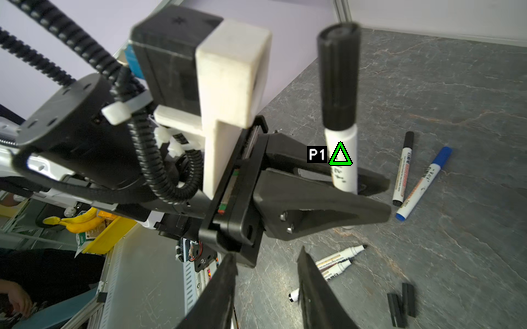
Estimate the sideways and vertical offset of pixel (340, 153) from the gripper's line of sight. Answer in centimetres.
3.6 cm right, then 5.0 cm up

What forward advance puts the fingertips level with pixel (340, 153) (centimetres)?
1.6 cm

